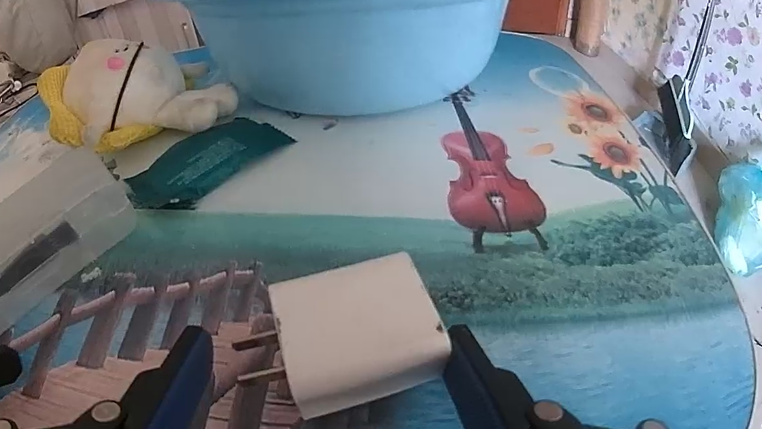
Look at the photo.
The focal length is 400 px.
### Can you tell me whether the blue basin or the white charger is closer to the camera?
The white charger.

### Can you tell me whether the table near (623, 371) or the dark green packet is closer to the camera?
The table.

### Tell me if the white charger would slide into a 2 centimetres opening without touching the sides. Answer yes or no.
No.

